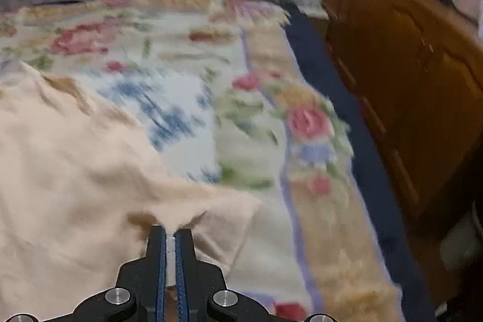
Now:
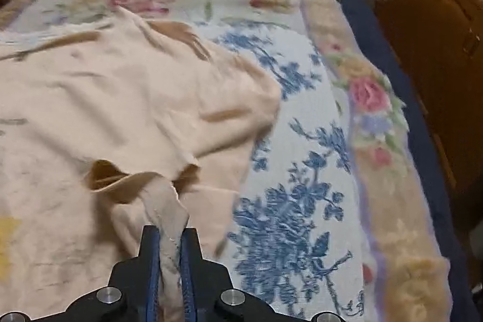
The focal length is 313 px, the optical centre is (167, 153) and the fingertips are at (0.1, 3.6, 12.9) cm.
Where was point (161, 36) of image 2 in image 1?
[53, 92]
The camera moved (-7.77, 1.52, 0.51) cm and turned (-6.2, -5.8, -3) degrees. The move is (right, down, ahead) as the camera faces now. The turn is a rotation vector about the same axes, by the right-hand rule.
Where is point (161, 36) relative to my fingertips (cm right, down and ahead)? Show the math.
Same point in image 1: (53, 92)
Lens distortion: too large to triangulate
Depth ~ 30.3 cm
Right of the camera ~ -0.6 cm
Down from the camera ~ -12.0 cm
Offset = (right, down, depth) - fingertips = (-0.6, -12.0, 30.3) - (0.1, 3.6, 12.9) = (-0.7, -15.6, 17.4) cm
Would closing now pinch that exact spot? no
